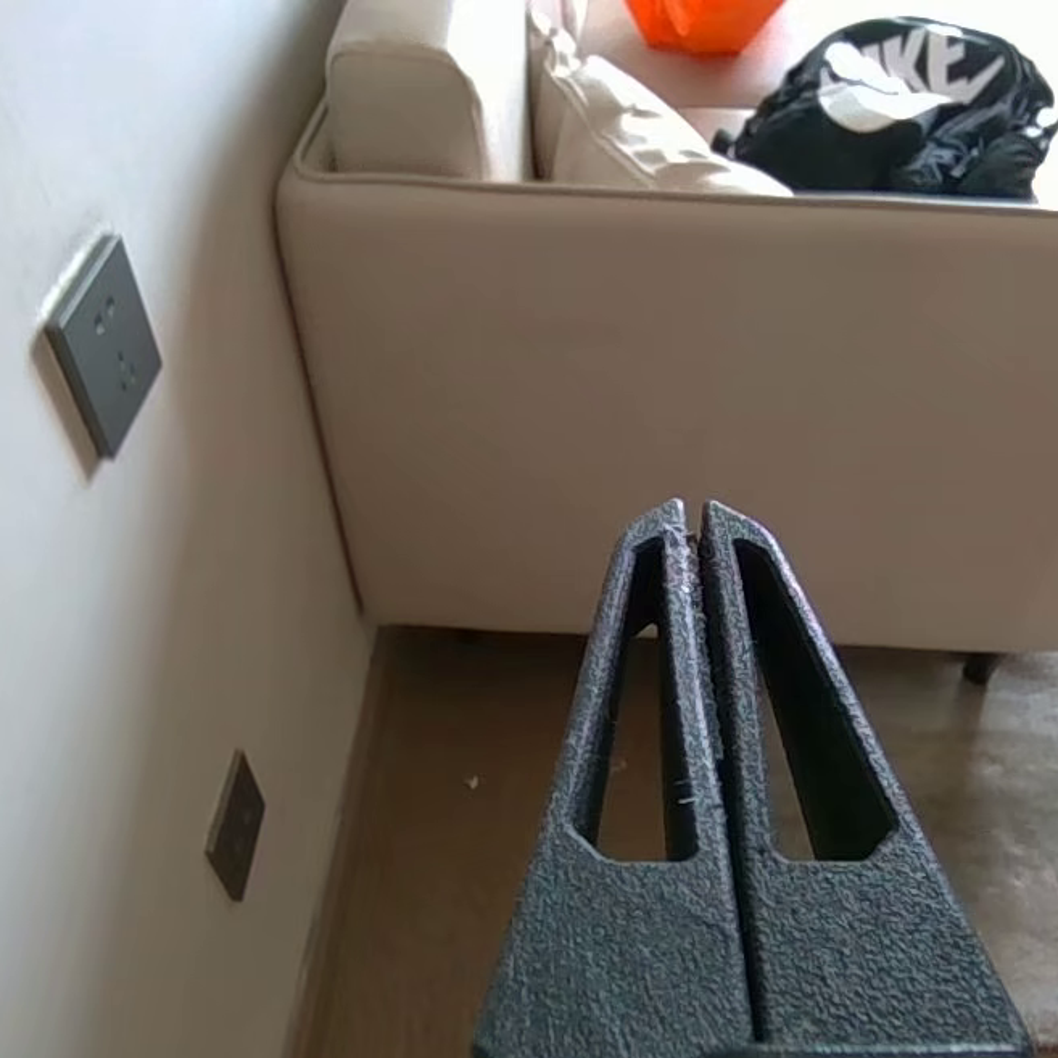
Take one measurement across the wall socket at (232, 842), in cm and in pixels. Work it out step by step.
Actual size ≈ 8.6 cm
Endpoints: (222, 883), (251, 768)
Apparent size = sqrt((251 - 222)^2 + (883 - 768)^2) = 119 px
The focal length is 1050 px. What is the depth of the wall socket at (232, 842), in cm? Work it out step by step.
Distance = focal length * actual size / apparent size = 1050 * 8.6 / 119 = 75.9 cm
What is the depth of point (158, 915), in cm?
63.9
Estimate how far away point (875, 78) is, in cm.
123.5
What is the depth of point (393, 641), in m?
1.302
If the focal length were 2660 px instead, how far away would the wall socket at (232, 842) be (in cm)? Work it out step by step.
Distance = focal length * actual size / apparent size = 2660 * 8.6 / 119 = 192.2 cm
